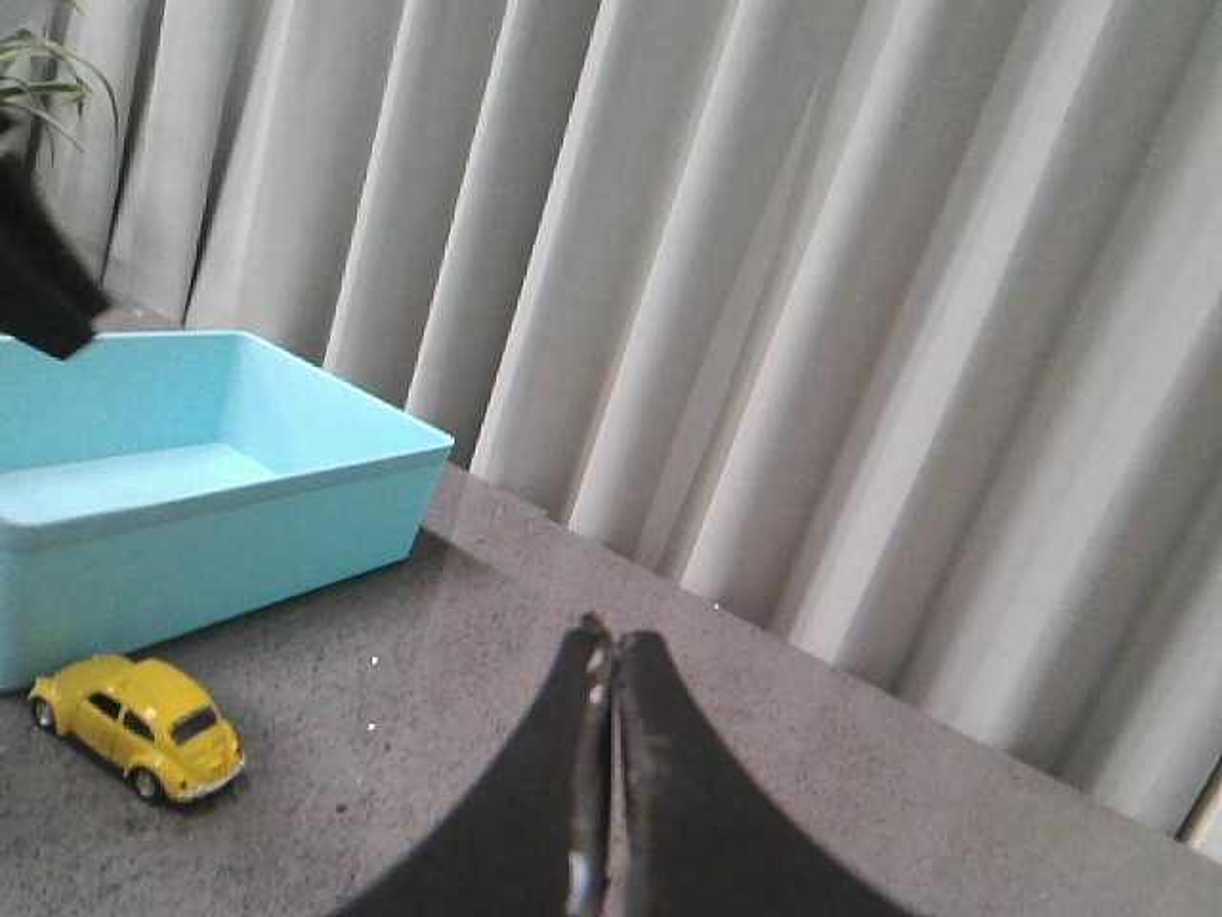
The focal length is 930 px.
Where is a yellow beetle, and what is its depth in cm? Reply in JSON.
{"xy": [142, 715], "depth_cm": 43.9}
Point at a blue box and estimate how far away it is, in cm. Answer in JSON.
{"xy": [138, 447], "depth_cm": 74.8}
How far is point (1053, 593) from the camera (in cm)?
69.0
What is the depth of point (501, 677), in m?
0.614
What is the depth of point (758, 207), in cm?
76.1
